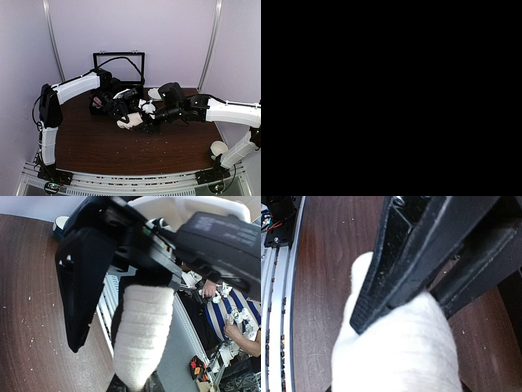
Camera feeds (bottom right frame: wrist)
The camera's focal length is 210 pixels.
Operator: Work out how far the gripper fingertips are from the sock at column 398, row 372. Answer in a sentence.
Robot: I estimate 4.5cm.
